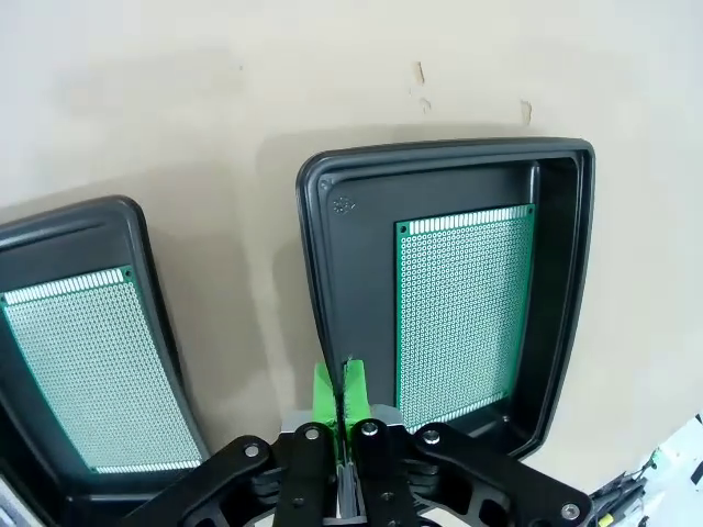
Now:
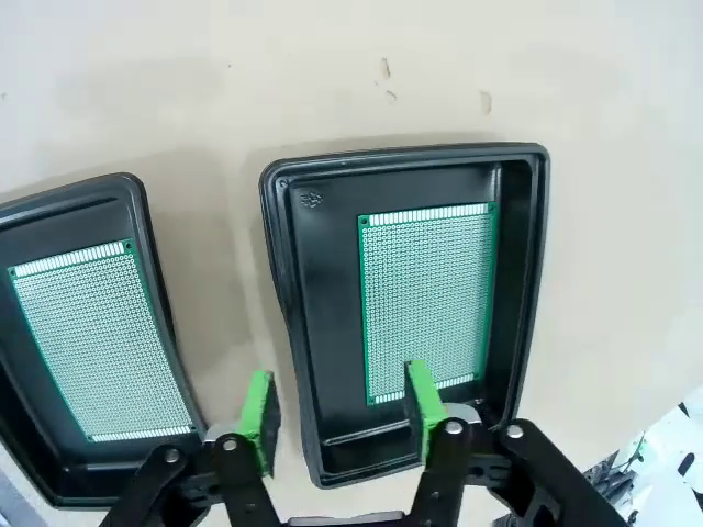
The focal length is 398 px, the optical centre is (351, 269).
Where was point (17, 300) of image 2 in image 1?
[8, 329]
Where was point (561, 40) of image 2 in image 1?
[601, 43]
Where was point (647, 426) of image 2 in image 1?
[668, 436]
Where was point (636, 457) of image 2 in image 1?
[649, 465]
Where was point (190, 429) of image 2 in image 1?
[200, 463]
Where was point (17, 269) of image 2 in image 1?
[7, 296]
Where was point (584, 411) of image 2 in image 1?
[607, 428]
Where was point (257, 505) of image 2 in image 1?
on the gripper
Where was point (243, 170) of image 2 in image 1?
[257, 187]
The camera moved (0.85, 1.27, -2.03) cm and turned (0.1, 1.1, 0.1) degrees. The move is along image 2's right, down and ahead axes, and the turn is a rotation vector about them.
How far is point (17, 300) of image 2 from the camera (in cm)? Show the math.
Match in image 1: (8, 329)
Lens distortion: too large to triangulate
Estimated depth ≈ 15.5 cm
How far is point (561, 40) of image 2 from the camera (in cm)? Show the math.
Match in image 1: (601, 43)
Lens distortion: too large to triangulate
Estimated depth ≈ 18.7 cm
